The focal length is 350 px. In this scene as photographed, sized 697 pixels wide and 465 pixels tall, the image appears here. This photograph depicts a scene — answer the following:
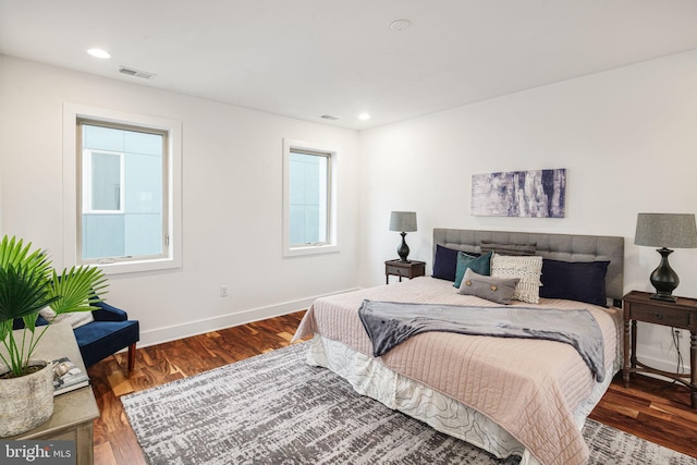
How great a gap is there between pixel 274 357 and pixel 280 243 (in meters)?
1.67

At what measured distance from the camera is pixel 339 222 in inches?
206

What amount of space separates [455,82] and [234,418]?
133 inches

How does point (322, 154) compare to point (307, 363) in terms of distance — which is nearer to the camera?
point (307, 363)

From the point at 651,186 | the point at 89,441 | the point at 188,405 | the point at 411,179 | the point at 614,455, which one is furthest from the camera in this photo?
the point at 411,179

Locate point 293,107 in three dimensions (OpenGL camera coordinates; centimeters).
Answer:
(-65, 148, -417)

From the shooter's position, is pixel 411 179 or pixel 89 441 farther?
pixel 411 179

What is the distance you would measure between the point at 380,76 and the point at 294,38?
98 centimetres

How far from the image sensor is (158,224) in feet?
12.3

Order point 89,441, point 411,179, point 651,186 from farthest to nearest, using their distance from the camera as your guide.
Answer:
point 411,179
point 651,186
point 89,441

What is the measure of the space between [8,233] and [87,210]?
1.97 feet

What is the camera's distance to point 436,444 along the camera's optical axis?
6.82 ft

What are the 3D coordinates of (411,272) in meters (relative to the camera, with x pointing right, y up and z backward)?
(0.79, -0.51, -4.41)

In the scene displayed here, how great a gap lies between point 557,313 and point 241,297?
3289mm

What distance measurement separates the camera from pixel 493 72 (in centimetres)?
313

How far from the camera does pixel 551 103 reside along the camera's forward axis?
11.3 feet

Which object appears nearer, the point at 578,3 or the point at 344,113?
the point at 578,3

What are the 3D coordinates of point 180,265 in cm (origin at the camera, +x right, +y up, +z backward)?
(-179, -35, -374)

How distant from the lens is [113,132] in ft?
11.4

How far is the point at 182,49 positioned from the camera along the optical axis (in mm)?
2711

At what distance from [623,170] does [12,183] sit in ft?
16.8

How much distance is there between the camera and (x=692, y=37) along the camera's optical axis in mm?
2516

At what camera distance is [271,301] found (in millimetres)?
4543
